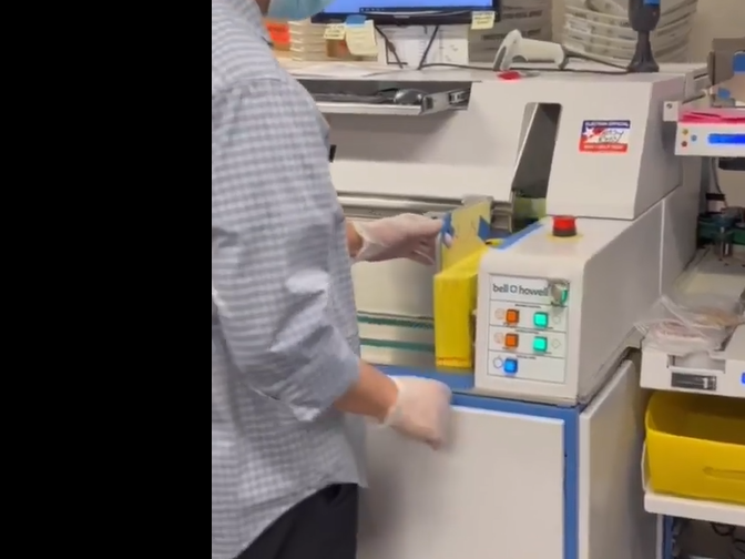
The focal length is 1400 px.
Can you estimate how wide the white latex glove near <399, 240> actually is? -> 0.3 ft
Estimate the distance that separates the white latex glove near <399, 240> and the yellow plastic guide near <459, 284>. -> 0.6 ft
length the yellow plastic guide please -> 1.1 ft
